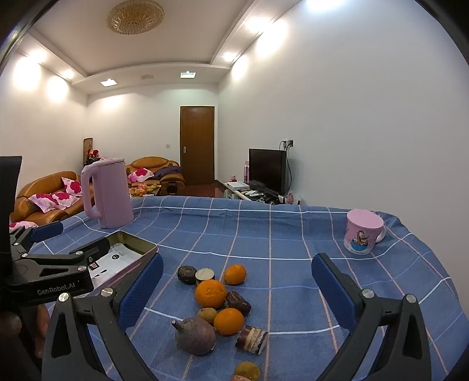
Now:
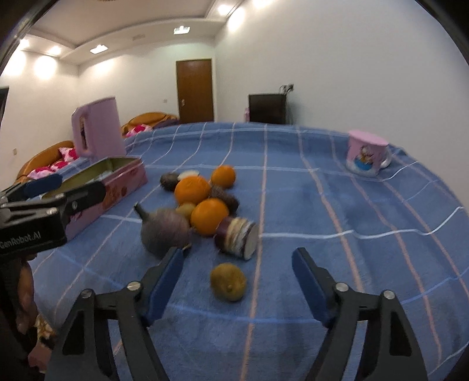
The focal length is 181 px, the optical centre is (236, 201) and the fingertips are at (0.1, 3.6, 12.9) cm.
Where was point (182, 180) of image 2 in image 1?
[202, 284]
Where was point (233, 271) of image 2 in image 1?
[252, 369]
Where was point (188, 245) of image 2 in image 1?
[214, 345]
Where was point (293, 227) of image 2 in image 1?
[294, 325]
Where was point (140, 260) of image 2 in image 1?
[174, 352]
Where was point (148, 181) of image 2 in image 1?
[164, 268]
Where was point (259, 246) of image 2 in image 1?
[268, 343]
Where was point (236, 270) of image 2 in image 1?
[254, 368]
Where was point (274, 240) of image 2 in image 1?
[279, 338]
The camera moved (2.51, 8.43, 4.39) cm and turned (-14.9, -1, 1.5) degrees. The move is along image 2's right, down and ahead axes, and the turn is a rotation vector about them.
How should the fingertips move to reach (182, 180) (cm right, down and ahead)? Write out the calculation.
In image 1: (202, 284)
Lens distortion: too large to triangulate
Depth ~ 22.0 cm
Right of the camera ~ -6.9 cm
Down from the camera ~ -2.6 cm
From the fingertips = (right, down, depth) - fingertips = (-6.9, -2.6, 22.0) - (0.1, 3.6, 12.9) = (-7.0, -6.2, 9.1) cm
Would closing now pinch that exact spot? no
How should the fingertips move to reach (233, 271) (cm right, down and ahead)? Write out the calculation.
In image 1: (252, 369)
Lens distortion: too large to triangulate
Depth ~ 12.0 cm
Right of the camera ~ -0.2 cm
Down from the camera ~ 4.9 cm
From the fingertips = (right, down, depth) - fingertips = (-0.2, 4.9, 12.0) - (0.1, 3.6, 12.9) = (-0.3, 1.3, -0.9) cm
Would closing now pinch that exact spot? yes
